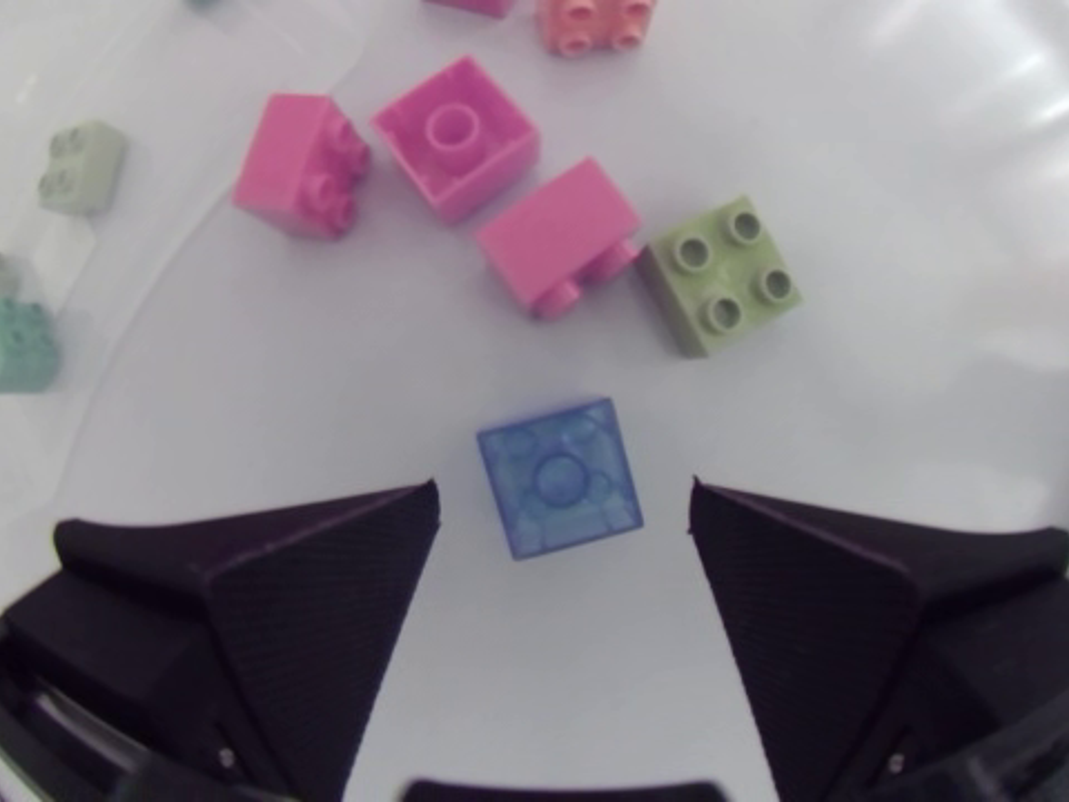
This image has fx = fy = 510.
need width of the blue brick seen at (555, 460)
3.1 cm.
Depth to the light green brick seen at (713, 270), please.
11.7 cm.
